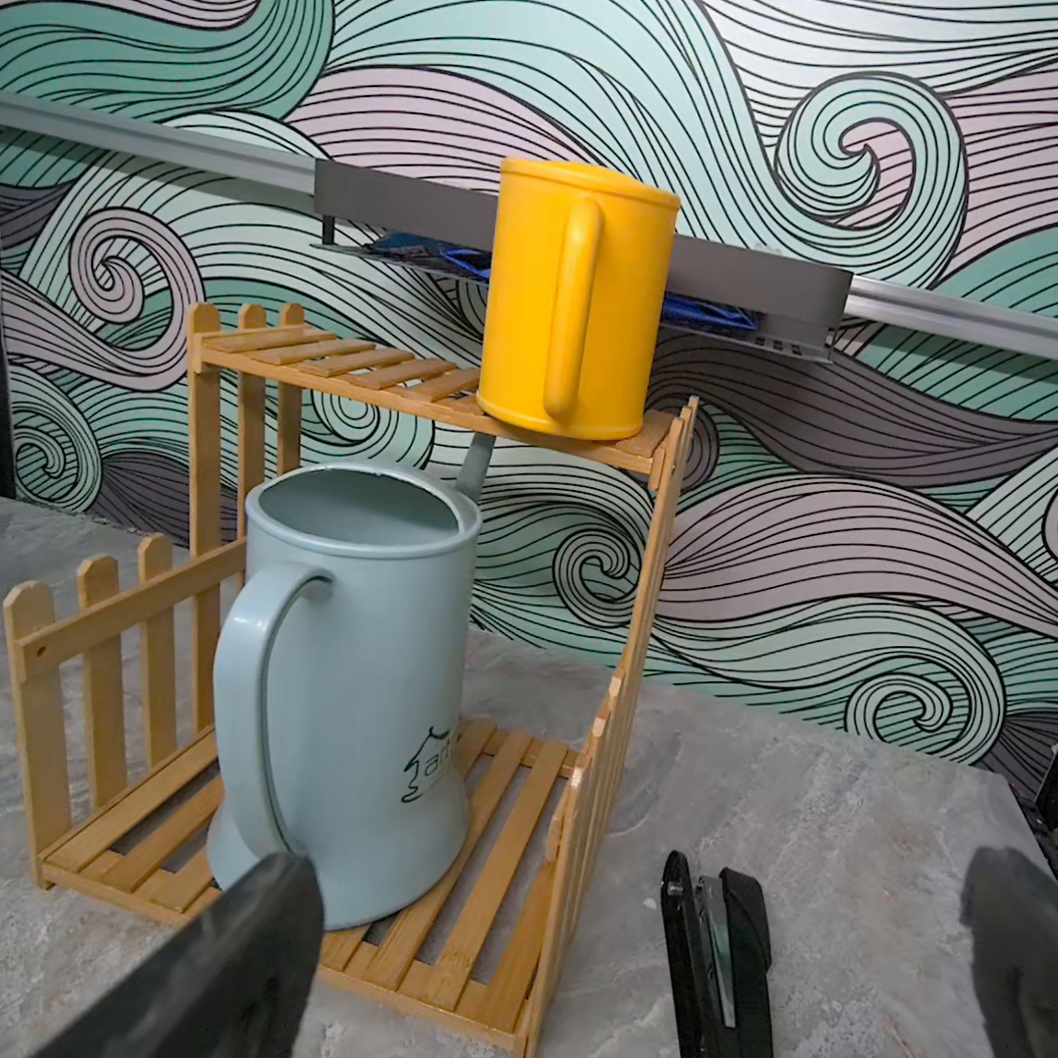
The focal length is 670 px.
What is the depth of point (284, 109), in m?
0.641
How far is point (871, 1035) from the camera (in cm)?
38.9
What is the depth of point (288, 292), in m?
0.689
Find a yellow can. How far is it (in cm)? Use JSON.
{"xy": [581, 250], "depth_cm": 30.0}
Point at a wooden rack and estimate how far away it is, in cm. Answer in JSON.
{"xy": [126, 852], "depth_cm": 38.6}
